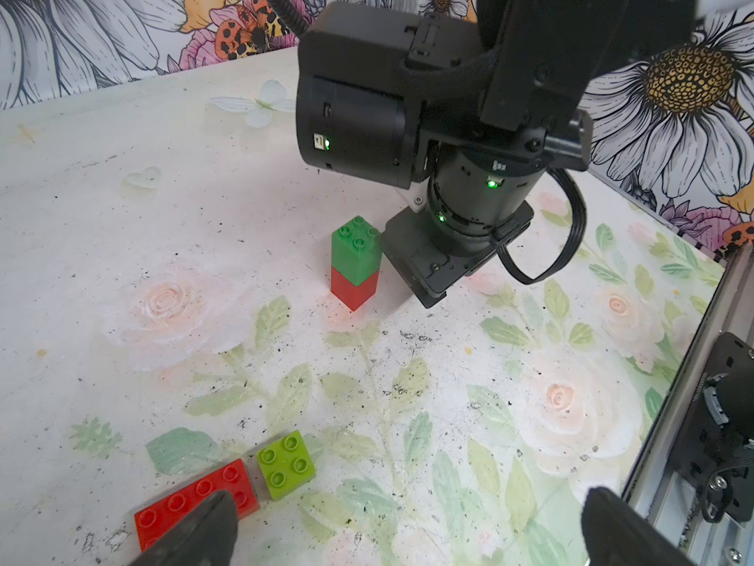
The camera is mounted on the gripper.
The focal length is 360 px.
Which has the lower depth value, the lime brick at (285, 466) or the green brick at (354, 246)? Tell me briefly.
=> Pretty sure it's the lime brick.
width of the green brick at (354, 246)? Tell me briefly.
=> Something like 4.6cm.
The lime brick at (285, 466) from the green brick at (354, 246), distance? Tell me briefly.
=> They're about 15.9cm apart.
